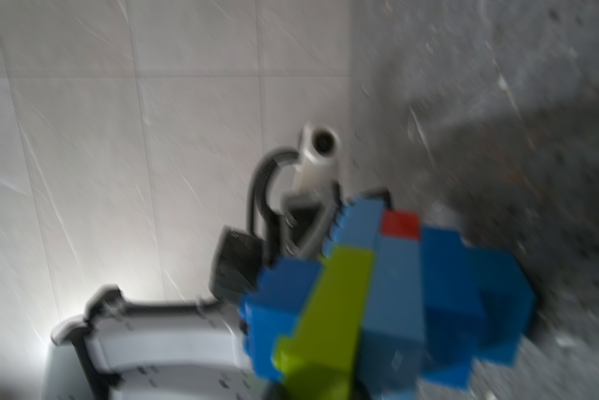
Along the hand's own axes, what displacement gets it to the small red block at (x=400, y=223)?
right: 3.4 cm / up: 2.5 cm / forward: 5.9 cm
